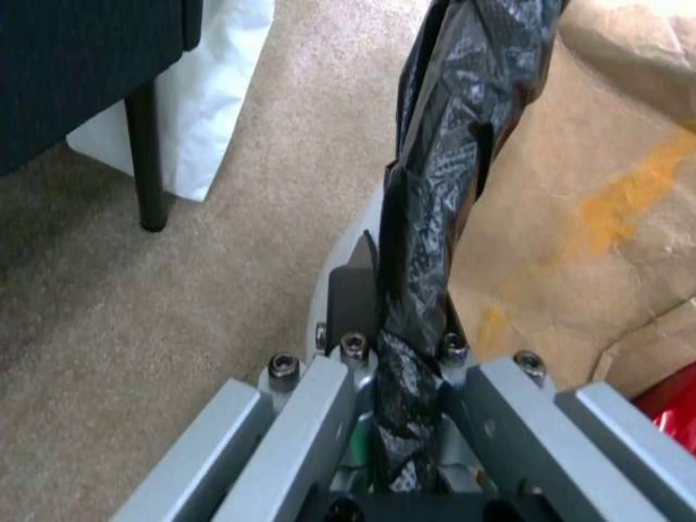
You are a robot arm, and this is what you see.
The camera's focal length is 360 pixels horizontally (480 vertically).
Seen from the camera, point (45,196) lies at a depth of 35.1 centimeters.
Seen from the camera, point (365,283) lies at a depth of 12.1 centimeters.
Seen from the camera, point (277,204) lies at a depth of 45.7 centimeters.
